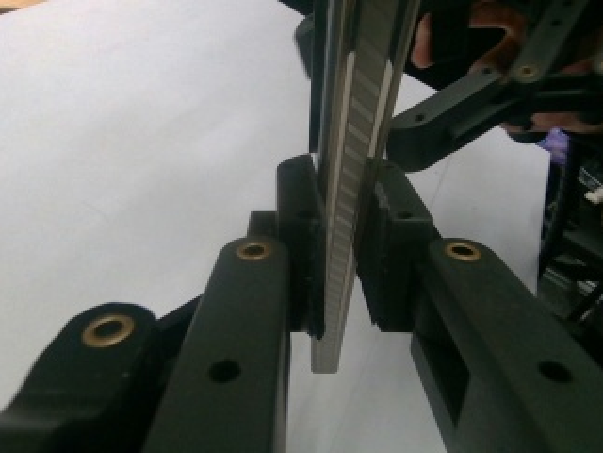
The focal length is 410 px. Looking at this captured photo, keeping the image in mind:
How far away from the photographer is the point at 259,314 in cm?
6.4

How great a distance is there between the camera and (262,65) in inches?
16.28

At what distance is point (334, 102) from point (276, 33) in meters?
0.425

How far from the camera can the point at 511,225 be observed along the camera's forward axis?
0.378 meters

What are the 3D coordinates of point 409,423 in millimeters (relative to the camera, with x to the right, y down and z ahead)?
(64, 116, 239)

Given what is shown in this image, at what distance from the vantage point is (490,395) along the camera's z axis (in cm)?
5.6

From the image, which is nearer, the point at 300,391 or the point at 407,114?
the point at 407,114

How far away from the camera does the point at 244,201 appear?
30.2cm

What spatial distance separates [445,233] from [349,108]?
0.287 meters

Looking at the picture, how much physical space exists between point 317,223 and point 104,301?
0.617ft

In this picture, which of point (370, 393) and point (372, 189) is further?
point (370, 393)

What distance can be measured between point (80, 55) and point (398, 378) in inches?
13.96

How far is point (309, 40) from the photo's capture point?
16.9 cm

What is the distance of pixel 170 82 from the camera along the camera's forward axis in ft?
1.173

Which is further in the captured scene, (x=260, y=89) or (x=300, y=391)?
(x=260, y=89)

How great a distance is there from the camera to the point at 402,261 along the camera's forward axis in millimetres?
87

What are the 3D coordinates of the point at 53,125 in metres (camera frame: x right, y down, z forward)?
(-0.176, -0.072, 0.292)

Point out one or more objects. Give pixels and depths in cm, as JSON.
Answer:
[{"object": "thin cover", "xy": [351, 170], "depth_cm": 9.4}]
